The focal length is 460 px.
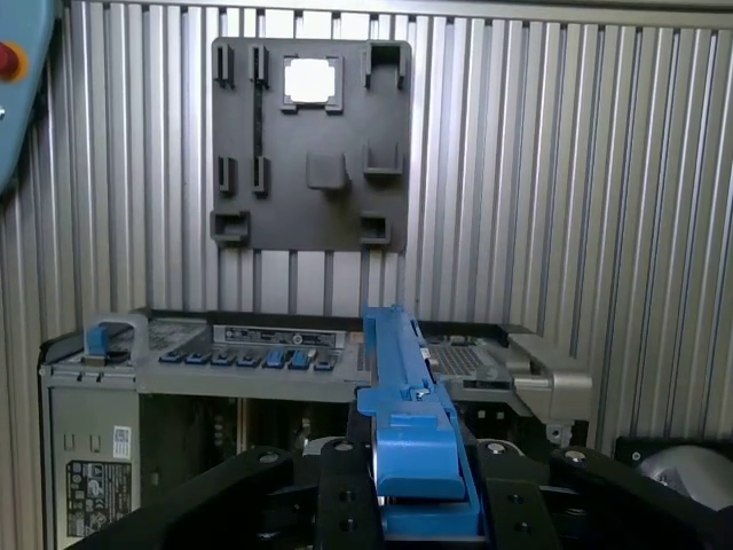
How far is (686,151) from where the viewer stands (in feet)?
1.599

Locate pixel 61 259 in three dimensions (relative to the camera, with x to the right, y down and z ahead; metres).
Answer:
(-0.334, -0.024, 0.492)

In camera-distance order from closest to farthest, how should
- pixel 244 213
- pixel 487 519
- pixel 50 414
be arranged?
1. pixel 487 519
2. pixel 50 414
3. pixel 244 213

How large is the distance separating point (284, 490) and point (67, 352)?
0.326 m

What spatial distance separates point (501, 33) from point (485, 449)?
0.482 metres

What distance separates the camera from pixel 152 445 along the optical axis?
0.369 meters

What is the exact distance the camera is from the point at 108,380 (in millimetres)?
334

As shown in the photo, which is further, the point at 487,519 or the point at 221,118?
the point at 221,118

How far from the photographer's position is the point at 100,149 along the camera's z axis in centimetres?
48.0

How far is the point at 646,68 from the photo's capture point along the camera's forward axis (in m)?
0.478

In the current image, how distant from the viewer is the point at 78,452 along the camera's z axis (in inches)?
13.61

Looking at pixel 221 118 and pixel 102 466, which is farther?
pixel 221 118

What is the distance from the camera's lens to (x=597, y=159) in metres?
0.486

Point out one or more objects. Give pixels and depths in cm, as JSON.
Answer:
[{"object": "open PC case", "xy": [91, 446], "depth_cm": 34.5}]

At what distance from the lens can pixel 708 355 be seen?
51.2 cm

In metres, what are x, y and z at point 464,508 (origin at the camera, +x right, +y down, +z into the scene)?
(0.022, 0.050, 0.099)

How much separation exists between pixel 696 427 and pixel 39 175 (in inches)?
31.24

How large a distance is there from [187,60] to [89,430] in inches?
14.55
